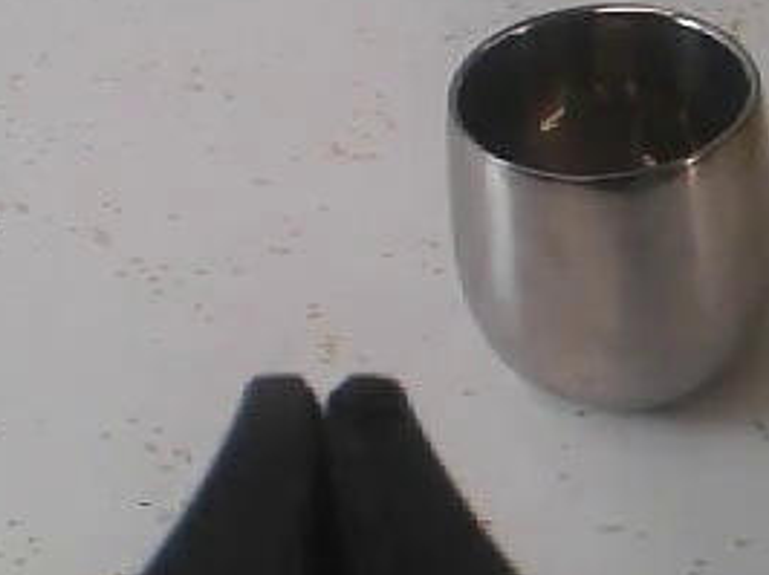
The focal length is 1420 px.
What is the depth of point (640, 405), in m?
0.313
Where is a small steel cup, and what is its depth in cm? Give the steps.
Pixel: (579, 293)
Endpoints: (614, 7), (614, 408)
Size in pixels = 408 − 7 = 401 px
Real size ≈ 9.1 cm
Depth = focal length × real size / size in pixels = 1420 × 9.1 / 401 = 32.2 cm
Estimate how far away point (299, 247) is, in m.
0.392
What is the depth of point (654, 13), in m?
0.324
